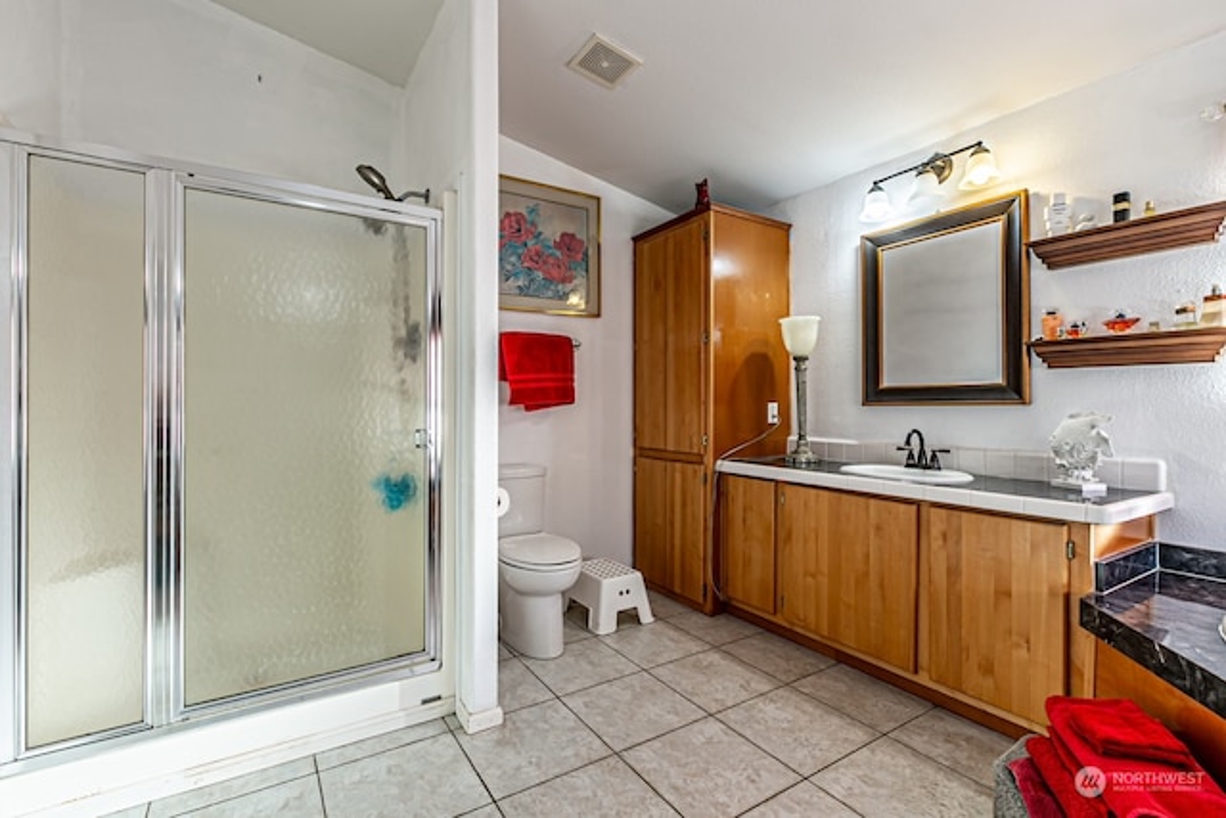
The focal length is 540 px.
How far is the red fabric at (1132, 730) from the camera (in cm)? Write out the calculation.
Endpoints: (1070, 724), (1184, 743)
Actual span: about 20.5 cm
Span in the image = sqrt((1184 - 1070)^2 + (743 - 724)^2) = 116 px
Depth = focal length * actual span / span in the image = 540 * 20.5 / 116 = 95.4 cm
